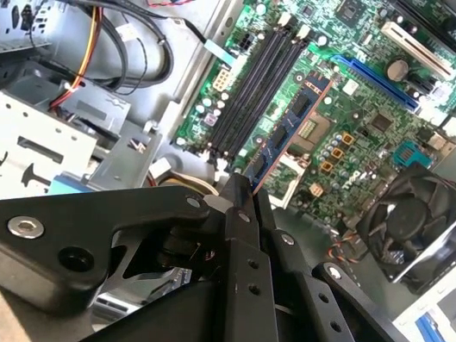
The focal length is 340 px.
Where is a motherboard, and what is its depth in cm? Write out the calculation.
Location: (397, 64)
Endpoints: (229, 37), (449, 151)
Apparent size = √((449 − 229)² + (151 − 37)²) = 248 px
Actual size ≈ 25.1 cm
Depth = focal length × actual size ÷ apparent size = 340 × 25.1 ÷ 248 = 34.4 cm
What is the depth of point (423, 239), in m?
0.287
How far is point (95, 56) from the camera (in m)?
0.334
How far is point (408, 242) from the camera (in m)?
0.301
